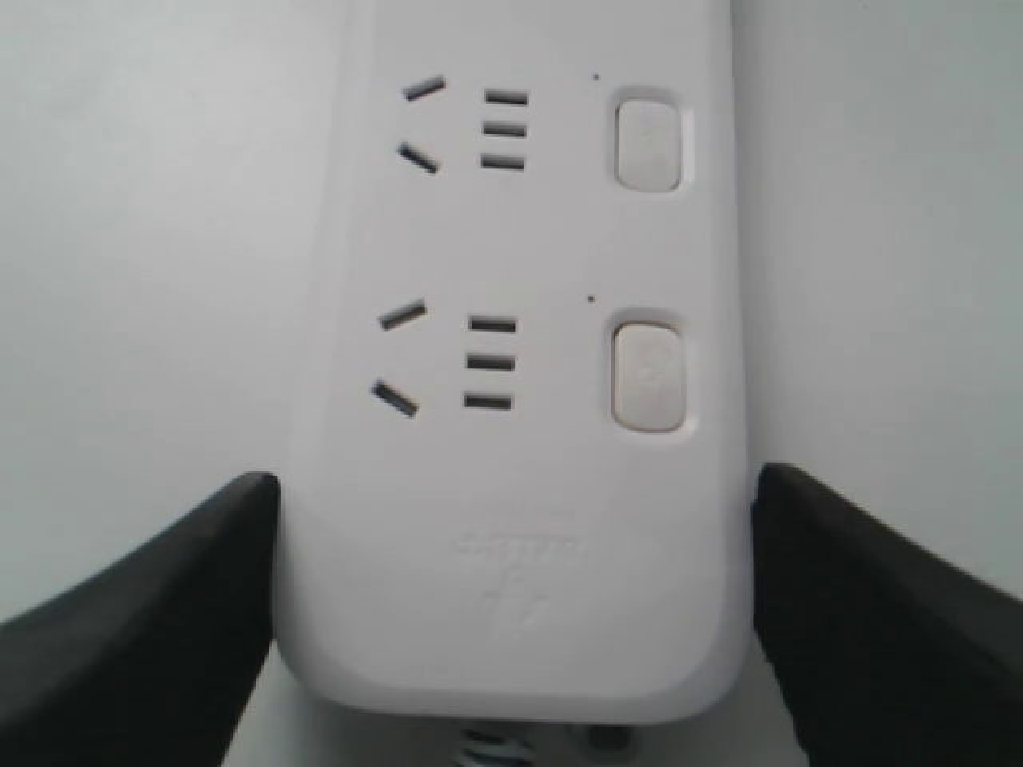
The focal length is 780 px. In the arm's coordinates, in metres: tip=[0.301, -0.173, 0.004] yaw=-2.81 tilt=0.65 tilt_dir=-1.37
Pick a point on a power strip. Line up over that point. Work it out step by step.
Power strip: pixel (512, 400)
Where the gripper would land: (519, 557)
Gap right in the image: about -0.003 m
Gap up in the image: about 0.023 m
Image right, in the arm's axes = (cos(yaw), sin(yaw)) = (cos(-2.81), sin(-2.81)) = (-0.946, -0.326)
Image up, in the arm's axes = (-sin(yaw), cos(yaw)) = (0.326, -0.946)
Move = gap right * image right + gap up * image up = -0.003 * (-0.946, -0.326) + 0.023 * (0.326, -0.946) = (0.010, -0.021) m
Goal = tip + move = (0.301, -0.173) + (0.010, -0.021) = (0.311, -0.194) m
Length of the move = sqrt(0.010^2 + (-0.021)^2) = 0.023 m
Lined up before the move (within 0.02 m)? 0.023 >= 0.02, so no
